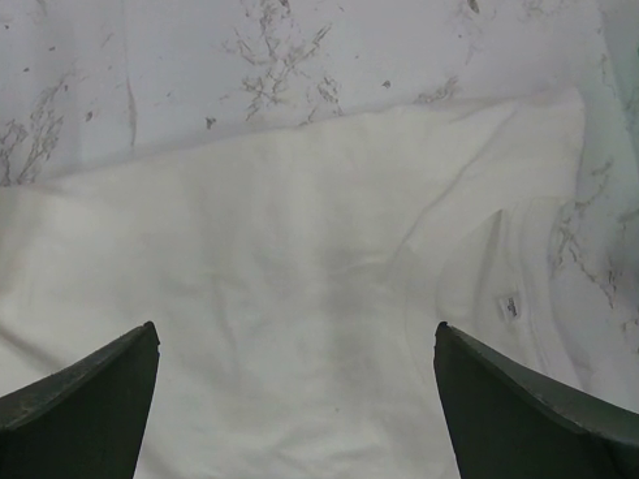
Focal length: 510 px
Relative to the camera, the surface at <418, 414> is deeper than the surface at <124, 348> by 18.0 cm.
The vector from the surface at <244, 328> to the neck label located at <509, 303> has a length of 16.3 cm.
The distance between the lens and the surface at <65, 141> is 34.1 cm.
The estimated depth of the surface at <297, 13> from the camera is 35.3 cm.
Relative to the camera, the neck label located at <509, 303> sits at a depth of 31.2 cm.
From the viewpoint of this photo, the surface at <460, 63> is 34.3 cm away.
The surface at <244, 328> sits 31.0 cm from the camera.
